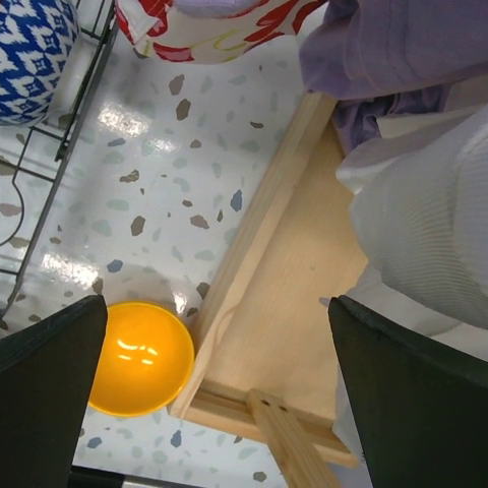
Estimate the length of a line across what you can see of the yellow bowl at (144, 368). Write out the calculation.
Real span ≈ 10.6 cm
Edge pixels: (134, 416), (157, 306)
Apparent span = √((157 - 134)² + (416 - 306)²) = 112 px
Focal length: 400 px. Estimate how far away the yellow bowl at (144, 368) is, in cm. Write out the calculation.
Depth = focal length · real span / apparent span = 400 · 10.6 / 112 = 37.9 cm
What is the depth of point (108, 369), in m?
0.38
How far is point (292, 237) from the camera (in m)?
0.43
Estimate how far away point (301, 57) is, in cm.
31.5
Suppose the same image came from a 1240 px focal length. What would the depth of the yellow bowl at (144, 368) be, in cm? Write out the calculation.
Depth = focal length · real span / apparent span = 1240 · 10.6 / 112 = 117.4 cm
